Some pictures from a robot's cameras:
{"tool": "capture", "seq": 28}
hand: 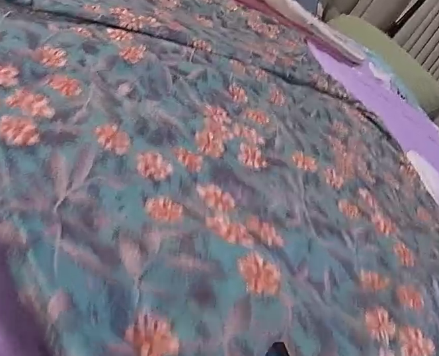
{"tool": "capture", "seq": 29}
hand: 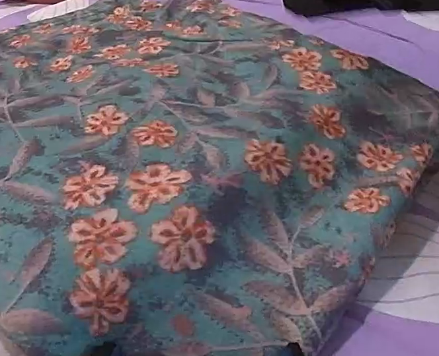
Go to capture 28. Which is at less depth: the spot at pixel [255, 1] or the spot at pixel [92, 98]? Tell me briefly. The spot at pixel [92, 98] sits closer.
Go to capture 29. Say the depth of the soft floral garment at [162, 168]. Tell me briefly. Looks like 14.3 centimeters.
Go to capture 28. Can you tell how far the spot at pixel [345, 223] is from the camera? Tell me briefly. Approximately 22.9 centimeters.
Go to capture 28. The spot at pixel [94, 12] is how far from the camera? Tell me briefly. The depth is 28.5 centimeters.
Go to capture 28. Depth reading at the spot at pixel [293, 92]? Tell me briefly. I'd say 36.7 centimeters.
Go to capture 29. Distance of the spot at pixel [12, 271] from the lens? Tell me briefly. Somewhere near 11.1 centimeters.
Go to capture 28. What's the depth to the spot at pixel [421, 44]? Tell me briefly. Around 142.2 centimeters.
